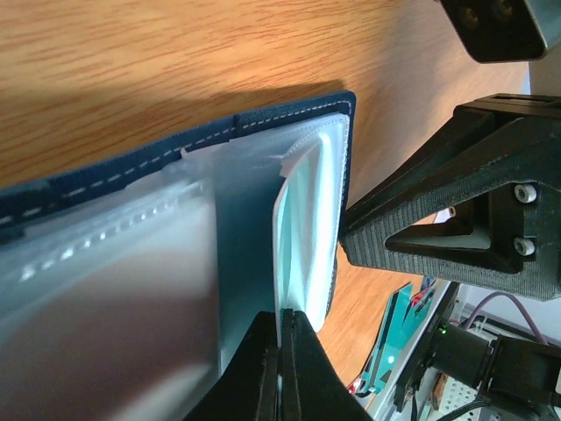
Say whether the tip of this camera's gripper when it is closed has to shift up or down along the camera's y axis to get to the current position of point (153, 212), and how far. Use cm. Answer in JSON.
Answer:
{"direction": "up", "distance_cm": 3.3}

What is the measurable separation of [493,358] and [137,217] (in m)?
0.467

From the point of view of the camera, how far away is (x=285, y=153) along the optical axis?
10.4cm

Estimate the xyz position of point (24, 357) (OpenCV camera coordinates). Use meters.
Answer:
(-0.047, 0.028, 0.063)

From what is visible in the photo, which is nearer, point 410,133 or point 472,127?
point 472,127

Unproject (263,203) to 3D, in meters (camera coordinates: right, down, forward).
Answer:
(-0.004, -0.001, 0.105)

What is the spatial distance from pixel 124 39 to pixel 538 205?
0.429 ft

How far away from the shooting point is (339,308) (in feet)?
0.594

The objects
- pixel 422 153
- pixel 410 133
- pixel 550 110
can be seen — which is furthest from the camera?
pixel 410 133

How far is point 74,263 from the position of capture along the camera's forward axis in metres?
0.065

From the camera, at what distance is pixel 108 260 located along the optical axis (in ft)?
0.232

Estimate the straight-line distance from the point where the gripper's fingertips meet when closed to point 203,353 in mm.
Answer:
27

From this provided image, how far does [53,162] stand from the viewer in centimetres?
5.7

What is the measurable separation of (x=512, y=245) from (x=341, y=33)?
3.87 inches

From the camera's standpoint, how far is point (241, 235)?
0.333ft

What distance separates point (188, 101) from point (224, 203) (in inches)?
1.14

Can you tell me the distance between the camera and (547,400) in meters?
0.342

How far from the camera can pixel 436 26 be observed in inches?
6.64

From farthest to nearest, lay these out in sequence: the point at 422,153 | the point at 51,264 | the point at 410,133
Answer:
the point at 410,133
the point at 422,153
the point at 51,264

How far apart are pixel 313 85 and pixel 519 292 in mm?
108

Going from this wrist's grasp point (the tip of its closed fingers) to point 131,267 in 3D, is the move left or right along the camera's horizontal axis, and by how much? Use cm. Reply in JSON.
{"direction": "left", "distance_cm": 3.3}

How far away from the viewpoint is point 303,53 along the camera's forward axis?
0.098 metres

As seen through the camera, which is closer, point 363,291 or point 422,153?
point 422,153

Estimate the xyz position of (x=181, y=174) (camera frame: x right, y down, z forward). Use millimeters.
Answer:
(-22, -8, 79)

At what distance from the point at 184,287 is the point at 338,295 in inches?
4.09

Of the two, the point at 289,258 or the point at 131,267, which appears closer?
the point at 131,267

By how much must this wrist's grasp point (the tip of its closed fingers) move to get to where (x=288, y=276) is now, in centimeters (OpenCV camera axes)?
(0.3, -1.0, 2.6)
